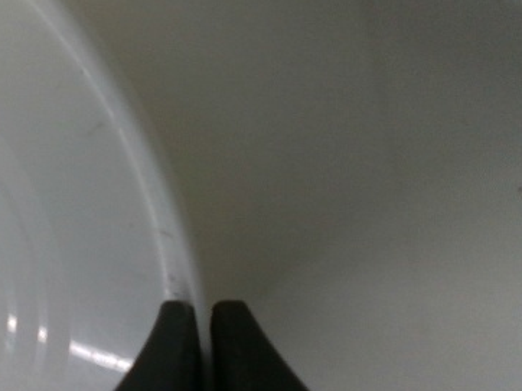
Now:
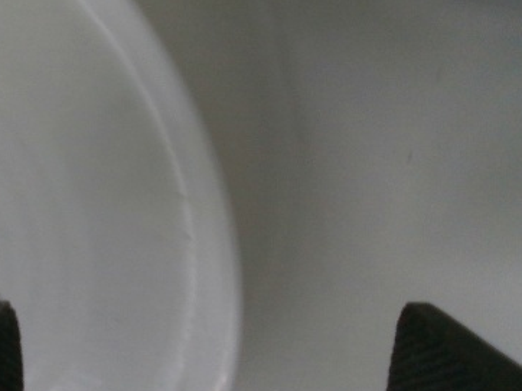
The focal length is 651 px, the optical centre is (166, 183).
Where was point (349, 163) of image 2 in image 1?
[451, 184]
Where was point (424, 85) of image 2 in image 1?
out of view
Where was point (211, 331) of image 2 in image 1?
hidden
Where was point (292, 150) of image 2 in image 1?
[382, 168]
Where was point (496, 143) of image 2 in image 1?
out of view
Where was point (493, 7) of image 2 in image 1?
out of view
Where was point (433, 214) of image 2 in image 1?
out of view
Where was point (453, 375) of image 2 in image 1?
on the gripper
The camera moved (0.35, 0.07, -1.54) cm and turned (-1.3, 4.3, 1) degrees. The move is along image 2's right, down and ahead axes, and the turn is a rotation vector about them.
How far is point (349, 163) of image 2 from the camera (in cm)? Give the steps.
In image 1: (451, 184)
Lens distortion: small
Corrected for the turn = (451, 184) rotated by (1.3, -4.3, -1) degrees = (394, 165)
Shift in x = 394 − 349 = 45 px
Pixels from centre = 394 − 166 = 228 px
Depth = (focal length × move right − pixels from centre × move ahead) / shift = (651 × 0.35 − 228 × (-1.54)) / 45 = (227.85 − (-351.12)) / 45 = 578.97 / 45 = 12.9 cm
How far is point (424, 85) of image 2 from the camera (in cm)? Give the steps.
In image 1: out of view, so can't triangulate
Depth ≈ 12.4 cm
